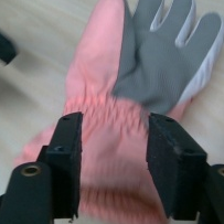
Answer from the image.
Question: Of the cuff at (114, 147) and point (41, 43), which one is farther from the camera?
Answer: point (41, 43)

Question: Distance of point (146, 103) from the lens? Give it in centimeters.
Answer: about 16.5 centimeters

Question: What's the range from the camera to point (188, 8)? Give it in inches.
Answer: about 8.6 inches

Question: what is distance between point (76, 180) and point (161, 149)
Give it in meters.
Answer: about 0.032 meters

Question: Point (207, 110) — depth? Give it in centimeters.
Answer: about 19.5 centimeters

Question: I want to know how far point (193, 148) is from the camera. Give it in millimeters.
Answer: about 76 millimeters

